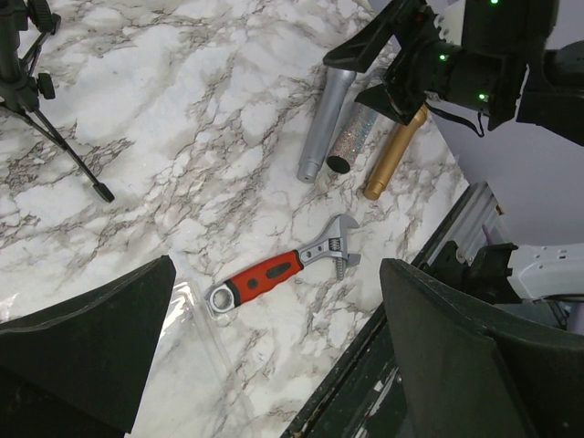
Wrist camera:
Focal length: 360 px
The approach-axis offset between the TCP and the red-handled wrench @ (262, 277) is 0.146m.
The tripod stand @ (21, 90) lies to the gripper's left.
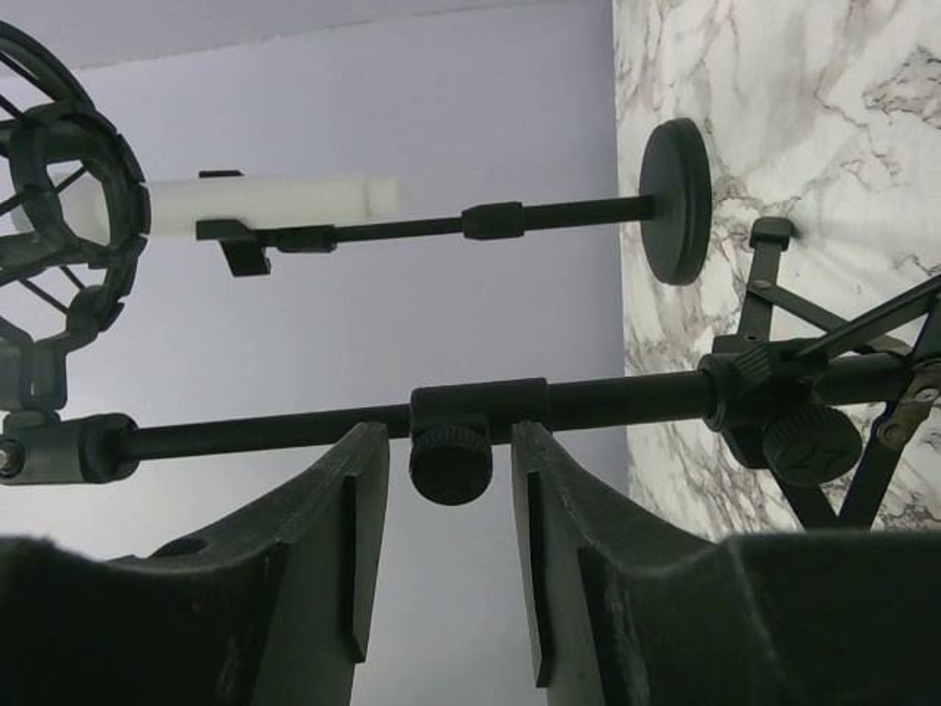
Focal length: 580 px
The small knob @ (812, 441) lies to the gripper's right.
